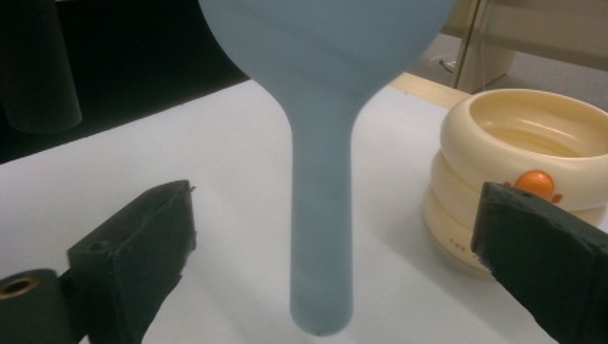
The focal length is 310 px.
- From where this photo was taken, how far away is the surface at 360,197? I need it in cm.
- 28.1 centimetres
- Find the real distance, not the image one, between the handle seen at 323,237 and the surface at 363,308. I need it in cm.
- 10.8 centimetres
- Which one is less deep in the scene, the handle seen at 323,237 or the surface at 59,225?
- the handle seen at 323,237
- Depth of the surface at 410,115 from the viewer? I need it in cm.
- 38.2 centimetres
